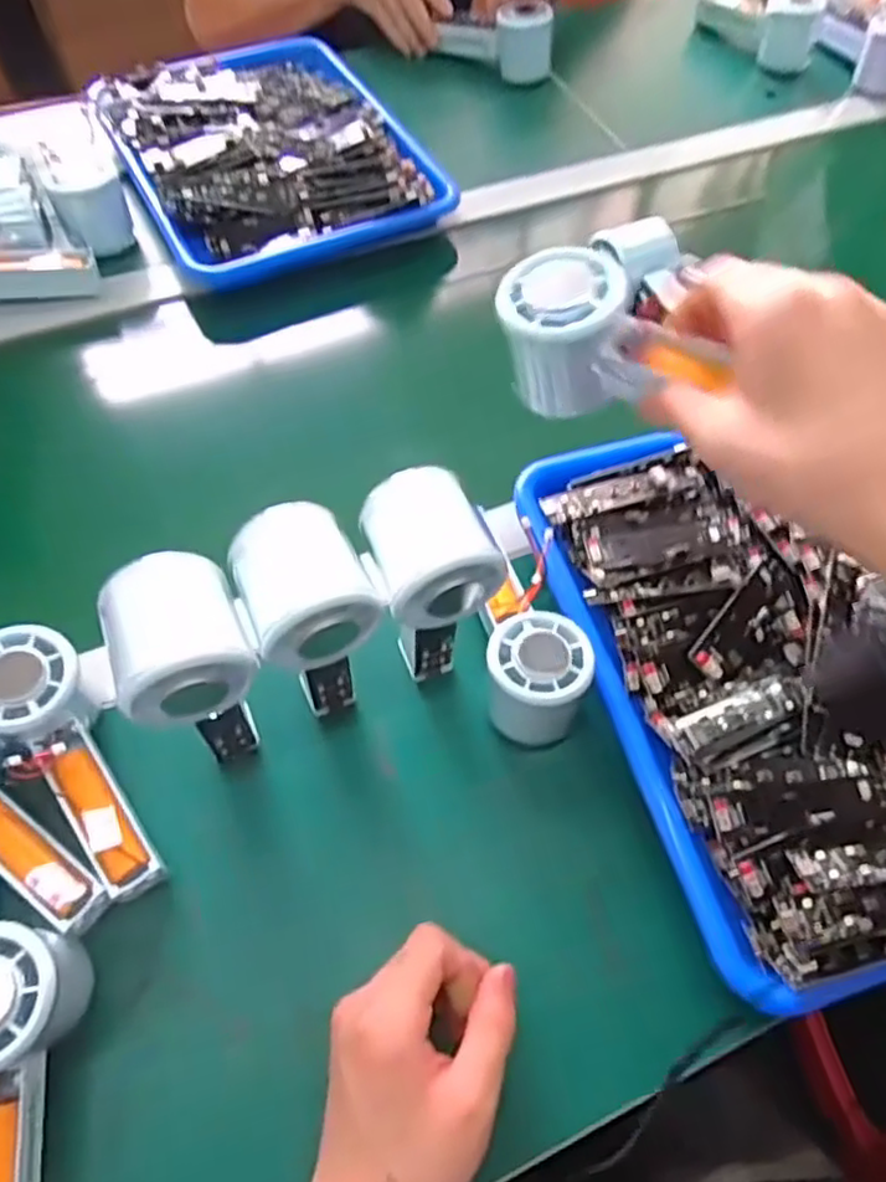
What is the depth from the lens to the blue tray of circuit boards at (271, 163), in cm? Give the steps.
Edge pixels: (88, 89), (457, 205)
Physical span parallel to the image plane ~ 36.1 cm
Apparent span = sqrt((457 - 88)**2 + (205 - 89)**2) = 387 px
Focal length ~ 770 px
Depth = focal length * physical span / apparent span = 770 * 36.1 / 387 = 71.8 cm
